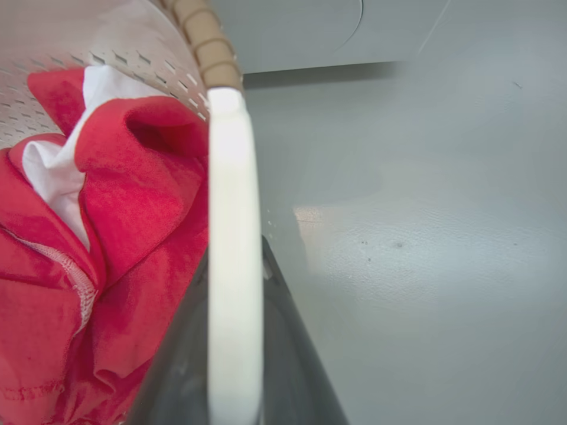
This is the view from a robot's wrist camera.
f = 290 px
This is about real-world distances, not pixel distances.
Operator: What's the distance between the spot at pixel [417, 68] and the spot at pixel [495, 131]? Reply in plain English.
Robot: roughly 6.5cm
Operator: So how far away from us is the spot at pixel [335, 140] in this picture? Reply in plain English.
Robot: 21.9cm from the camera.
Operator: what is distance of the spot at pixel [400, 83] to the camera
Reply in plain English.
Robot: Looks like 21.7cm.
